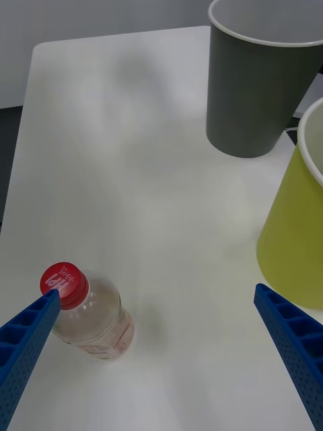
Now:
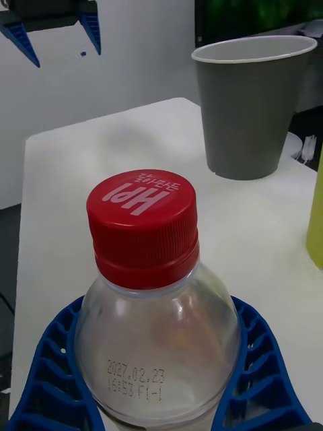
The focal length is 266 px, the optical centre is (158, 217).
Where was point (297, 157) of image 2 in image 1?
out of view
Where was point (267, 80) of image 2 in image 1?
[276, 67]
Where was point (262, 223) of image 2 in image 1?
[233, 208]
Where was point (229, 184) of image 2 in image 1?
[221, 157]
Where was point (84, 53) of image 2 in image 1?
out of view
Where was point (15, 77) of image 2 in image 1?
out of view
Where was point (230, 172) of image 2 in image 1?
[225, 145]
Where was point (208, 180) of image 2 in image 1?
[203, 148]
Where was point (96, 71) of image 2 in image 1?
out of view
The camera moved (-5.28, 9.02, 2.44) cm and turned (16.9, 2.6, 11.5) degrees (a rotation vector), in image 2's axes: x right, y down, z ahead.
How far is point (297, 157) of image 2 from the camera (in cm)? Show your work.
Match in image 1: out of view, so can't triangulate
Depth ≈ 197.7 cm
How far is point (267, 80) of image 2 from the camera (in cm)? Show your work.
Match in image 1: (276, 67)
Lens distortion: small
Corrected for the turn = (276, 67) rotated by (-16.9, -2.6, -11.5) degrees = (229, 143)
Shift in y = 143 - 80 = 63 px
Pixels from centre = 143 - 217 = -74 px
Depth = (focal length * move down - pixels from centre * move ahead) / shift = (266 * 9.02 - (-74) * 2.44) / 63 = (2399.32 - (-180.56)) / 63 = 2579.88 / 63 = 41.0 cm
